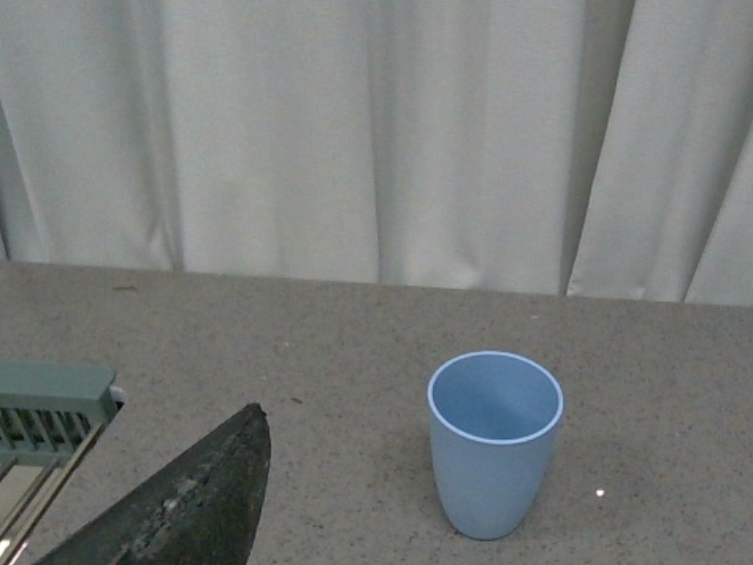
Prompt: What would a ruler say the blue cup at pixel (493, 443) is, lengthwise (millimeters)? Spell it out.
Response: One hundred eighteen millimetres

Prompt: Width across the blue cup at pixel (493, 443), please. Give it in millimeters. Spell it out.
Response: Seventy millimetres

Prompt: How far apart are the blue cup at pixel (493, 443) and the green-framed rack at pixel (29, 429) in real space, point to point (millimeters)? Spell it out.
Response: Three hundred seventy-six millimetres

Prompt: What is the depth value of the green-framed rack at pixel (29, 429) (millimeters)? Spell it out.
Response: Four hundred seventy-six millimetres

